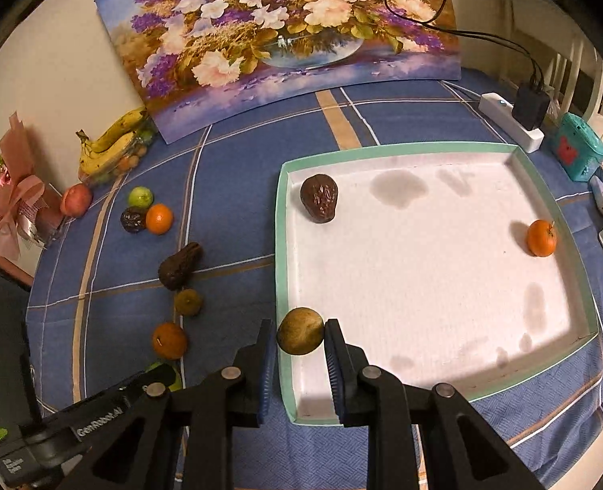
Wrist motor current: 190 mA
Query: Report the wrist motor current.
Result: The wrist motor current is 190 mA.
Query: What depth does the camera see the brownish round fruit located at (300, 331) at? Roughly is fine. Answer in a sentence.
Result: The brownish round fruit located at (300, 331) sits 4 in from the camera.
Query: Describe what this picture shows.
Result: A black two-fingered gripper holds a round brownish item at the edge of a white tray with a green rim, with various fruits spread around on a blue striped tablecloth and a floral painting behind.
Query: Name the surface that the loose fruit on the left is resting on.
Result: The fruit is resting on a table covered with a blue striped cloth.
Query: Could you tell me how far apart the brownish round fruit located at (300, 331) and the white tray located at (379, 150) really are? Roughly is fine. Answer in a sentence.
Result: distance from the brownish round fruit located at (300, 331) to the white tray located at (379, 150) is roughly 8 in
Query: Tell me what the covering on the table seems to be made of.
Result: The table covering seems to be made of woven fabric.
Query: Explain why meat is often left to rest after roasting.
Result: Resting lets the juices settle back through the meat so less is lost when it is cut.
